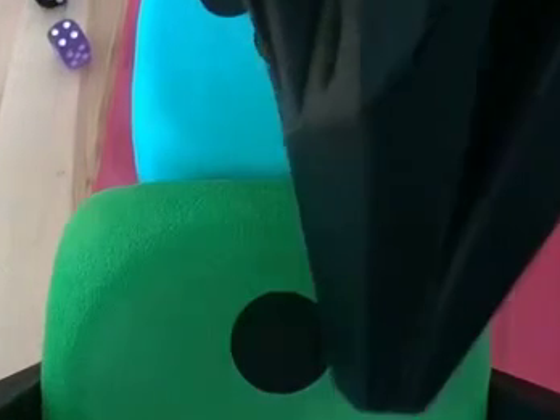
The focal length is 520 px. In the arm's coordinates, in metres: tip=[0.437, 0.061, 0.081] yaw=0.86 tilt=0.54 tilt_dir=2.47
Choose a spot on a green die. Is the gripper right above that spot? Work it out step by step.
Green die: at (256, 378)
Going straight down, the gripper lands at: (258, 376)
Offset right in the image ~ -0.002 m
Offset up in the image ~ -0.001 m
Image right, in the arm's axes = (cos(yaw), sin(yaw)) = (cos(0.86), sin(0.86)) = (0.652, 0.758)
Image up, in the arm's axes = (-sin(yaw), cos(yaw)) = (-0.758, 0.652)
Move = offset right * image right + offset up * image up = -0.002 * (0.652, 0.758) + (-0.001) * (-0.758, 0.652) = (-0.001, -0.002) m
New position = tip + move = (0.437, 0.061) + (-0.001, -0.002) = (0.436, 0.059) m
Distance to move = sqrt((-0.001)**2 + (-0.002)**2) = 0.002 m
Lined up (within 0.02 m)? 0.002 < 0.02, so yes
